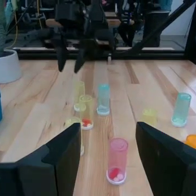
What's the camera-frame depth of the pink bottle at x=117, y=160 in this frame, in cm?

21.3 centimeters.

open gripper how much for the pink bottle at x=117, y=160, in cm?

2.2 centimeters.

